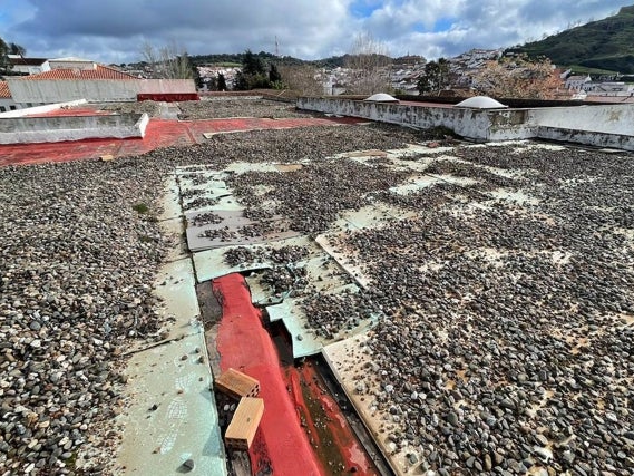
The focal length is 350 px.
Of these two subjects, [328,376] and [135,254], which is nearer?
[328,376]

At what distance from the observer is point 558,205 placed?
20.1 feet

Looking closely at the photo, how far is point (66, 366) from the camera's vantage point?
3037 mm

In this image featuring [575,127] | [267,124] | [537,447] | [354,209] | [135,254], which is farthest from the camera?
[267,124]

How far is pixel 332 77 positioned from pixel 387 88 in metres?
34.4

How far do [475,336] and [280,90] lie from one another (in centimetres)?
4163

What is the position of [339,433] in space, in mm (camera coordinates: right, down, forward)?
(177, 1443, 2573)

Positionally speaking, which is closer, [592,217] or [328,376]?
[328,376]

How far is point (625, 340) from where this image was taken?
9.78 feet

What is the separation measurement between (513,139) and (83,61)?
2464 inches

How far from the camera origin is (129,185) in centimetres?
790

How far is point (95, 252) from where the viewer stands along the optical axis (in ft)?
15.6

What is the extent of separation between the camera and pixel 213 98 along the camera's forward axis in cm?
3500

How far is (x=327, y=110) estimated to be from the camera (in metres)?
22.8

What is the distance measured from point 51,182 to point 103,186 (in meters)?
1.36

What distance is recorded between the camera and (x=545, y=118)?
40.5ft

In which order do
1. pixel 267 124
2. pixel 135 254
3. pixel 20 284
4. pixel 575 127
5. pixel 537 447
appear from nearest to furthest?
pixel 537 447, pixel 20 284, pixel 135 254, pixel 575 127, pixel 267 124

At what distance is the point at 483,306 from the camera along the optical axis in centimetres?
359

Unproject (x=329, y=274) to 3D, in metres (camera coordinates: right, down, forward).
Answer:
(0.18, 0.46, 4.41)

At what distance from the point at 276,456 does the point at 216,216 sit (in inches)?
179

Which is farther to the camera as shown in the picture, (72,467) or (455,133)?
(455,133)

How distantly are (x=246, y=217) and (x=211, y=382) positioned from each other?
3.63m

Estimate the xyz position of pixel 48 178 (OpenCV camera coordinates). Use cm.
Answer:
(-589, -132, 838)
